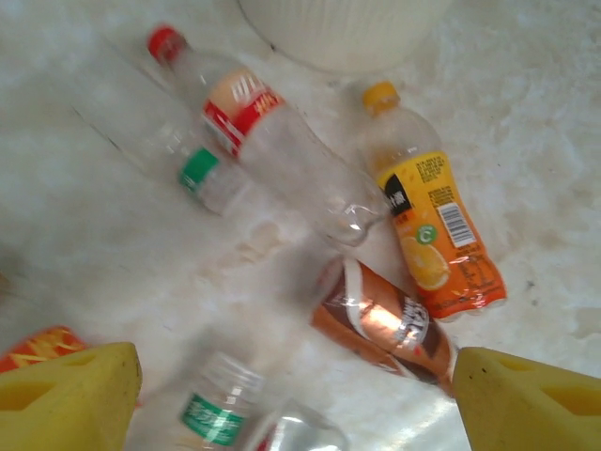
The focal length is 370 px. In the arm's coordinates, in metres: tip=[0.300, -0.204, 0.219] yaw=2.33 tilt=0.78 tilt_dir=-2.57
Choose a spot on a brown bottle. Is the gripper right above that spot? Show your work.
Brown bottle: at (380, 324)
Spot straight below the gripper: (247, 350)
Offset right in the picture ~ 0.085 m
Offset up in the picture ~ 0.018 m
Picture right, in the arm's axes = (cos(yaw), sin(yaw)) = (cos(2.33), sin(2.33)) = (-0.688, 0.725)
Picture up, in the arm's axes = (-sin(yaw), cos(yaw)) = (-0.725, -0.688)
Move = offset right * picture right + offset up * picture up = 0.085 * (-0.688, 0.725) + 0.018 * (-0.725, -0.688) = (-0.072, 0.049) m
Target = tip + move = (0.300, -0.204) + (-0.072, 0.049) = (0.228, -0.155) m
Distance to move = sqrt((-0.072)**2 + 0.049**2) = 0.087 m
Lined up (within 0.02 m)? 0.087 >= 0.02, so no
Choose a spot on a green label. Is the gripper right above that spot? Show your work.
Green label: at (211, 413)
Spot straight below the gripper: (247, 350)
Offset right in the picture ~ -0.023 m
Offset up in the picture ~ -0.036 m
Picture right, in the arm's axes = (cos(yaw), sin(yaw)) = (cos(2.33), sin(2.33)) = (-0.688, 0.725)
Picture up, in the arm's axes = (-sin(yaw), cos(yaw)) = (-0.725, -0.688)
Move = offset right * picture right + offset up * picture up = -0.023 * (-0.688, 0.725) + (-0.036) * (-0.725, -0.688) = (0.042, 0.008) m
Target = tip + move = (0.300, -0.204) + (0.042, 0.008) = (0.342, -0.196) m
Distance to move = sqrt(0.042**2 + 0.008**2) = 0.043 m
Lined up (within 0.02 m)? 0.043 >= 0.02, so no
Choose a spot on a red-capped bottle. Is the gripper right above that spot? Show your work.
Red-capped bottle: at (246, 103)
Spot straight below the gripper: (247, 350)
Offset right in the picture ~ -0.012 m
Offset up in the picture ~ 0.177 m
Picture right, in the arm's axes = (cos(yaw), sin(yaw)) = (cos(2.33), sin(2.33)) = (-0.688, 0.725)
Picture up, in the arm's axes = (-sin(yaw), cos(yaw)) = (-0.725, -0.688)
Move = offset right * picture right + offset up * picture up = -0.012 * (-0.688, 0.725) + 0.177 * (-0.725, -0.688) = (-0.120, -0.130) m
Target = tip + move = (0.300, -0.204) + (-0.120, -0.130) = (0.180, -0.334) m
Distance to move = sqrt((-0.120)**2 + (-0.130)**2) = 0.177 m
Lined up (within 0.02 m)? 0.177 >= 0.02, so no
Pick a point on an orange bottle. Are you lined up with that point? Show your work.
Orange bottle: at (437, 230)
Spot straight below the gripper: (247, 350)
Offset right in the picture ~ 0.134 m
Offset up in the picture ~ 0.087 m
Picture right, in the arm's axes = (cos(yaw), sin(yaw)) = (cos(2.33), sin(2.33)) = (-0.688, 0.725)
Picture up, in the arm's axes = (-sin(yaw), cos(yaw)) = (-0.725, -0.688)
Move = offset right * picture right + offset up * picture up = 0.134 * (-0.688, 0.725) + 0.087 * (-0.725, -0.688) = (-0.155, 0.037) m
Target = tip + move = (0.300, -0.204) + (-0.155, 0.037) = (0.145, -0.167) m
Distance to move = sqrt((-0.155)**2 + 0.037**2) = 0.159 m
Lined up (within 0.02 m)? 0.159 >= 0.02, so no
